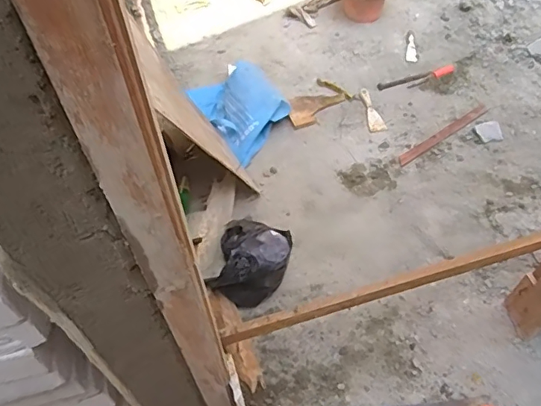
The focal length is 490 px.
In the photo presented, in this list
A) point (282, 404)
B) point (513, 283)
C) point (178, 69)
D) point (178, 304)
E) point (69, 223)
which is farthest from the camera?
point (178, 69)

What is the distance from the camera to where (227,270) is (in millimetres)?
1337

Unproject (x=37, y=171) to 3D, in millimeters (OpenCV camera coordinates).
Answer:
(-162, -22, 357)

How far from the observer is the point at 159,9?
2268 mm

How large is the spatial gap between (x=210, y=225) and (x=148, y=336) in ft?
2.967

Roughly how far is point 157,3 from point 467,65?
140.8cm

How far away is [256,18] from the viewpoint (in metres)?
2.206

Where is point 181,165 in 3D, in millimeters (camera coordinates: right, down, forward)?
(-299, -127, 1692)

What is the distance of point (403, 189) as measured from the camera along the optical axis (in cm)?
161.2

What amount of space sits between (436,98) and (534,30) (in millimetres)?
703

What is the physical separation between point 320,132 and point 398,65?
0.510 metres

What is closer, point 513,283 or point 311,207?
point 513,283

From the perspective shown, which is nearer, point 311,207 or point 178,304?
point 178,304

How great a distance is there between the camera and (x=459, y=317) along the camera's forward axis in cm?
133.4

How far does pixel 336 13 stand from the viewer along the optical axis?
2209 millimetres

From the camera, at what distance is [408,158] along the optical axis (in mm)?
1693

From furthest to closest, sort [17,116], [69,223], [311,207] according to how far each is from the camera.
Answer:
[311,207] > [69,223] > [17,116]

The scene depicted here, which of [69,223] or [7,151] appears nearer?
[7,151]

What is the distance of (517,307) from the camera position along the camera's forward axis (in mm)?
1267

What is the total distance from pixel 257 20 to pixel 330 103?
61.7 cm

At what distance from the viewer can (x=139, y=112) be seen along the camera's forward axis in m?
0.345

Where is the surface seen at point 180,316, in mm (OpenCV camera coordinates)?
(-106, 133, 588)

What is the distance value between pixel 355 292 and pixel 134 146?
741mm
